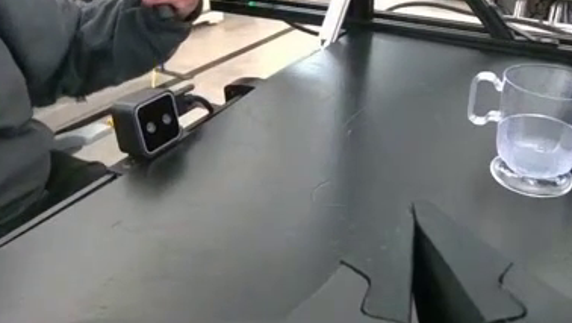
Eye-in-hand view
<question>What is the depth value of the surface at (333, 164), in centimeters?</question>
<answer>about 40.7 centimeters</answer>
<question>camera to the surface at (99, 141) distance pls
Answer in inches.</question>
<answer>about 39.8 inches</answer>
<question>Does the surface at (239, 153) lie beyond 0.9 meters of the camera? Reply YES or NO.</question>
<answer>NO</answer>
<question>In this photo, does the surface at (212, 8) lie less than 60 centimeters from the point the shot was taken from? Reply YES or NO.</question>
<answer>NO</answer>
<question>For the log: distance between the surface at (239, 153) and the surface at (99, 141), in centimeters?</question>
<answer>about 66.4 centimeters</answer>
